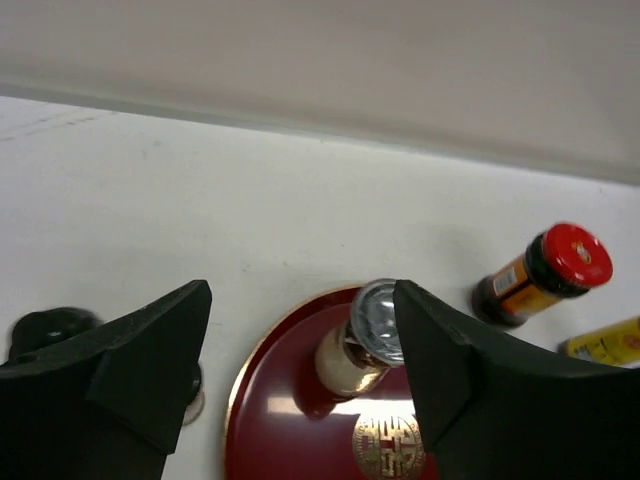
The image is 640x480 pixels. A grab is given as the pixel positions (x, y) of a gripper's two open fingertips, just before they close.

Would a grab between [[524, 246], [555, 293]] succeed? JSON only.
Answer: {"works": false, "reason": "too_narrow"}

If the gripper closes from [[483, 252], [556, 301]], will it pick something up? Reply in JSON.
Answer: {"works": false, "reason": "slips"}

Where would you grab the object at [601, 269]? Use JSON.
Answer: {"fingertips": [[525, 231], [590, 306]]}

